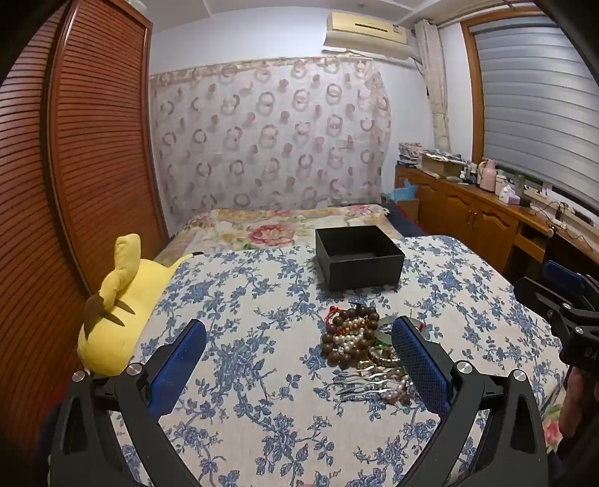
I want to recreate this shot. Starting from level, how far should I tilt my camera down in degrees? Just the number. 27
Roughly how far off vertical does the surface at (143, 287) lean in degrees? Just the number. 54
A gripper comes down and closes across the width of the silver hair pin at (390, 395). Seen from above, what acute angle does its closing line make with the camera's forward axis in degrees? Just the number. 11
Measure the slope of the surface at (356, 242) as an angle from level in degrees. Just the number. 81
